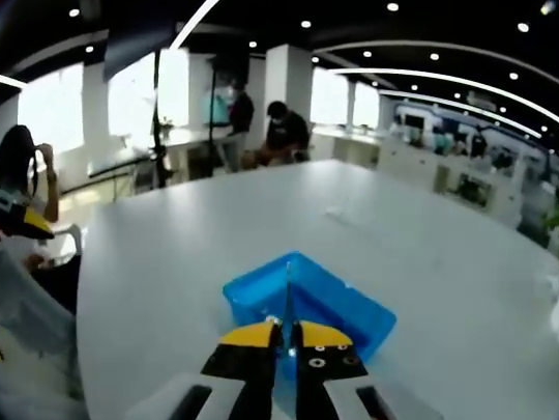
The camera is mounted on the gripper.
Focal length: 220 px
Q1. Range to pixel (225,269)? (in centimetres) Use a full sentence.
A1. Seen from the camera, pixel (225,269) lies at a depth of 34.7 cm.

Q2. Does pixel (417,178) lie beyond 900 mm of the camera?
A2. Yes.

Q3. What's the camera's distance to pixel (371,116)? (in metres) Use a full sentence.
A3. In camera coordinates, pixel (371,116) has a depth of 5.750 m.

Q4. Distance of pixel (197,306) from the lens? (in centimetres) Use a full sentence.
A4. Seen from the camera, pixel (197,306) lies at a depth of 26.9 cm.

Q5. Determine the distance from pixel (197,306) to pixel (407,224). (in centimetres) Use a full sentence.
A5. distance from pixel (197,306) to pixel (407,224) is roughly 52.7 cm

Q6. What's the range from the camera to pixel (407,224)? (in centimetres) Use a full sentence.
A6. The distance between the lens and pixel (407,224) is 51.5 cm.

